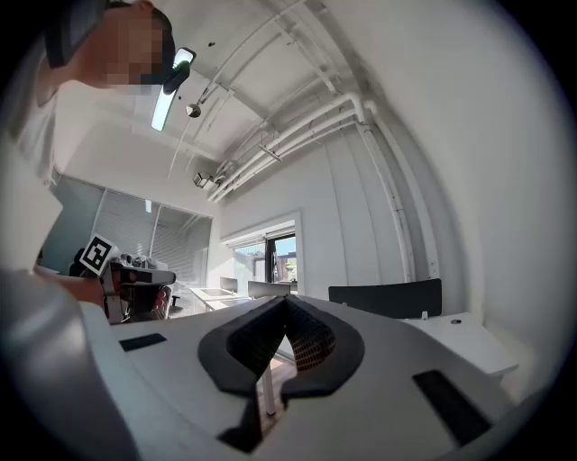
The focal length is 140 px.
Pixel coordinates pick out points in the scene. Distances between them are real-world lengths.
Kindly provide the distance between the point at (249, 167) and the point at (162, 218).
203 centimeters
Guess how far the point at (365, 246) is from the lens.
116 centimeters
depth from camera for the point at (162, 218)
216 centimeters
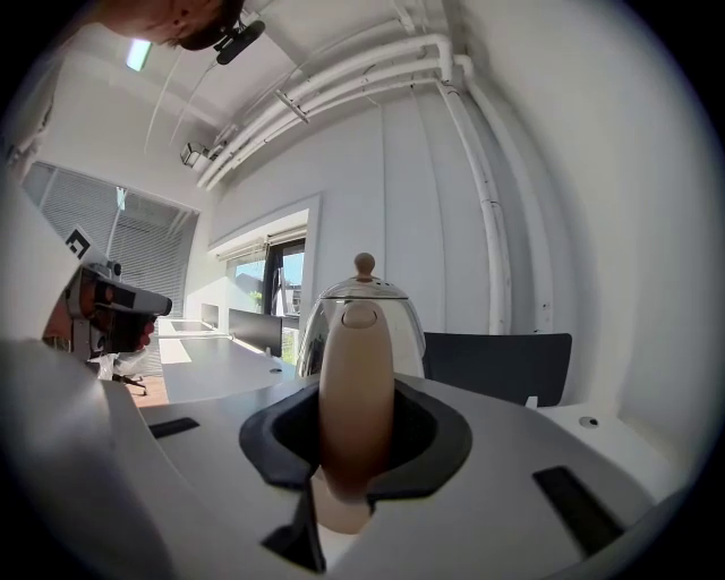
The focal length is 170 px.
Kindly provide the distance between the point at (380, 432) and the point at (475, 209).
100 centimeters
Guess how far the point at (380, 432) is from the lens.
7 centimeters
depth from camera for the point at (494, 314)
59 centimeters
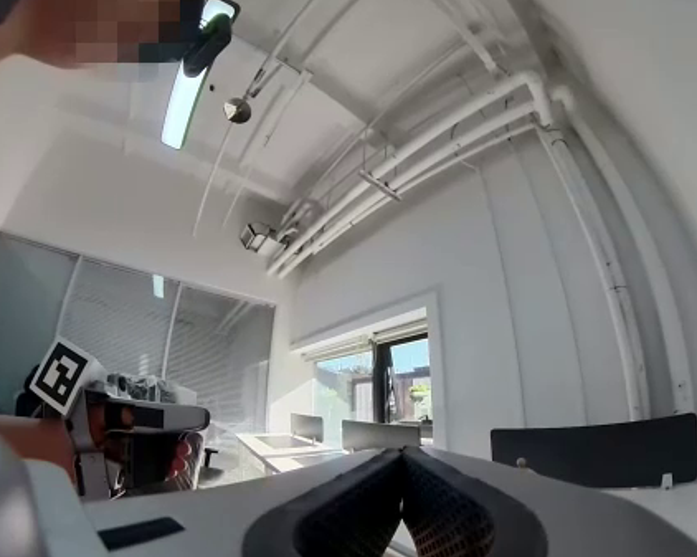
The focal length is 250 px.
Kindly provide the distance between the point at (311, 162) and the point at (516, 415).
327 centimeters
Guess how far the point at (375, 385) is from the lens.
209 centimeters
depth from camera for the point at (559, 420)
77 centimeters
